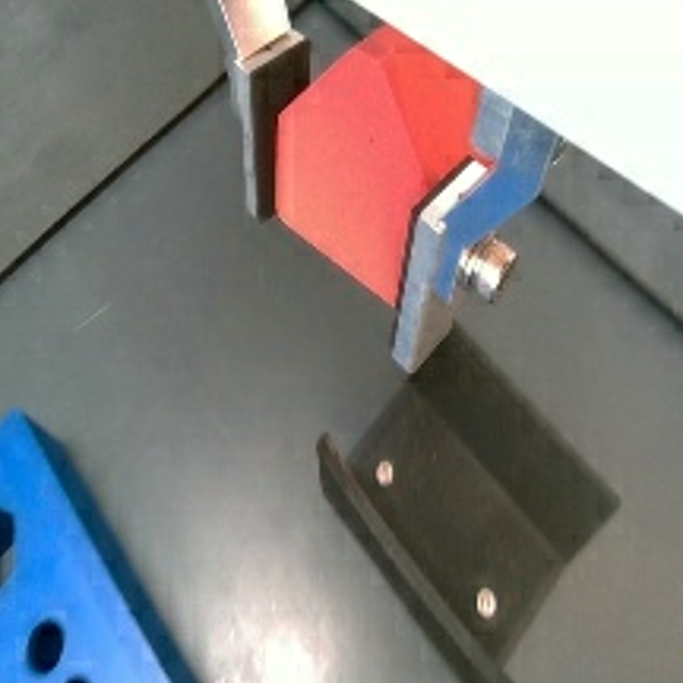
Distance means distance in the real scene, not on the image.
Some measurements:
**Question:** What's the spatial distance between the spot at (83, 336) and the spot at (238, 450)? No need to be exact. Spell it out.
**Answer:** One hundred thirty-two millimetres.

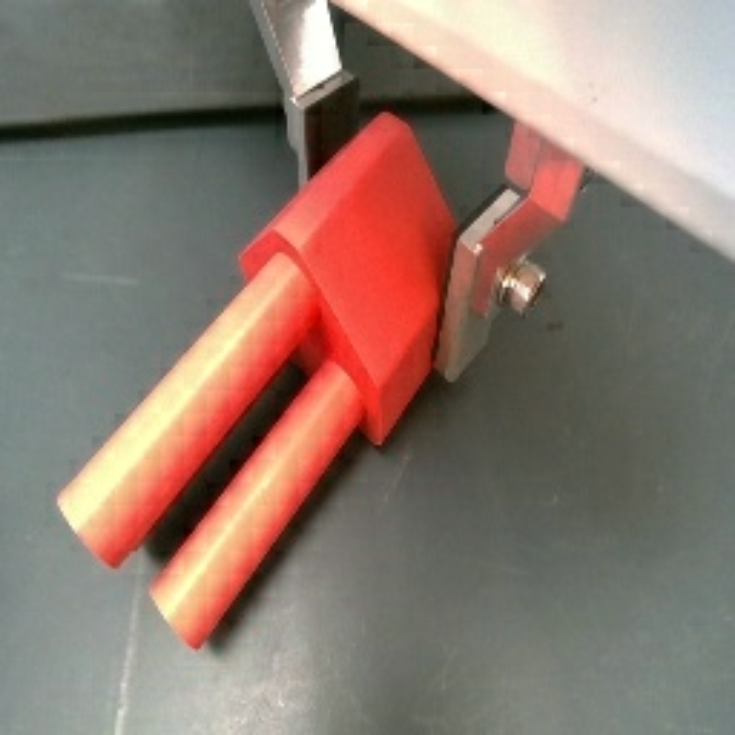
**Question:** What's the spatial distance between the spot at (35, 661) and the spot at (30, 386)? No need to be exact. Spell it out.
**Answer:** Sixty-eight millimetres.

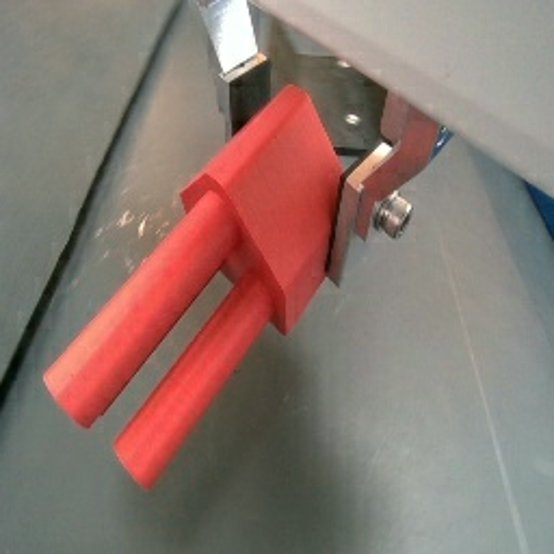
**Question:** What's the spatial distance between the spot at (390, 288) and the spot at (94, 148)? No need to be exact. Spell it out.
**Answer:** Two hundred twenty-five millimetres.

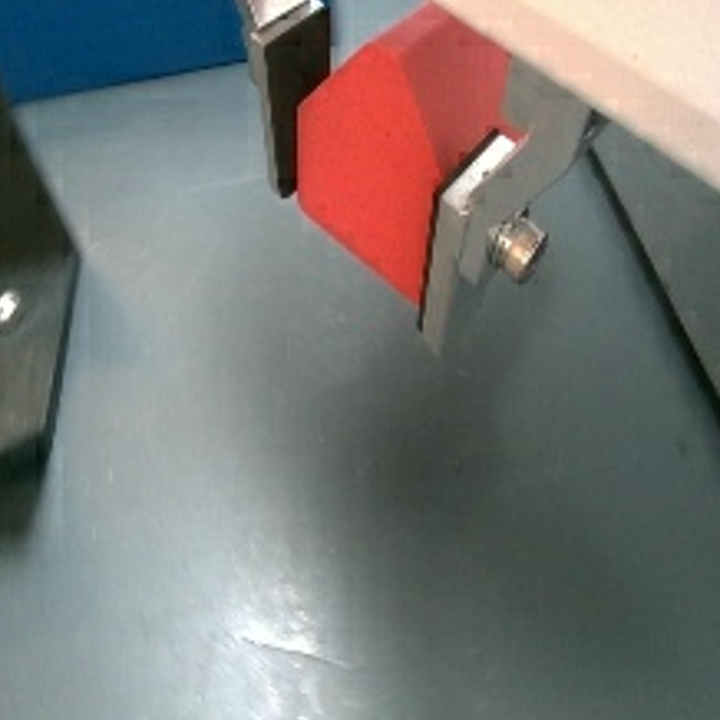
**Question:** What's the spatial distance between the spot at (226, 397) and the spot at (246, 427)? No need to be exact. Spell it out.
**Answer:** Fourteen millimetres.

